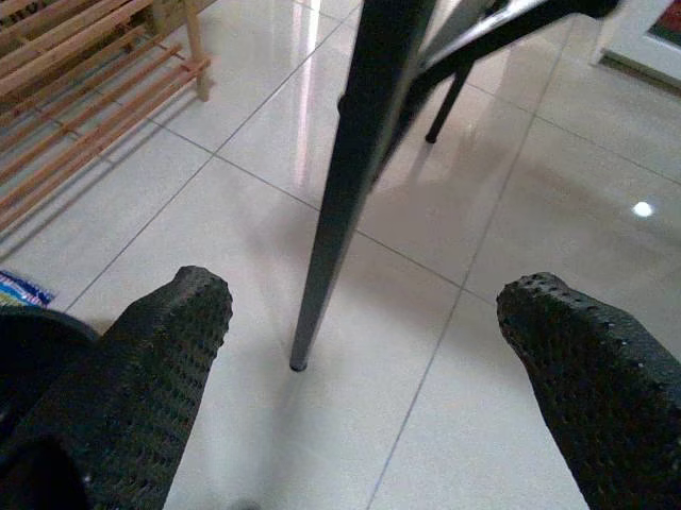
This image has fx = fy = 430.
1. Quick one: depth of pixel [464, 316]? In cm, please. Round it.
Approximately 77 cm.
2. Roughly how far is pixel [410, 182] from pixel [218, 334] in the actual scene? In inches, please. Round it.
About 33 in, straight-line.
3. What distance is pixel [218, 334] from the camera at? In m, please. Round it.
Looks like 0.10 m.
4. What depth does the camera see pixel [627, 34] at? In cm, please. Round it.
Roughly 110 cm.
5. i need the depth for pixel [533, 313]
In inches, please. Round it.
The depth is 4 in.
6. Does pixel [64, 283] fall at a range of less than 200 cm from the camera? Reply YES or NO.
YES
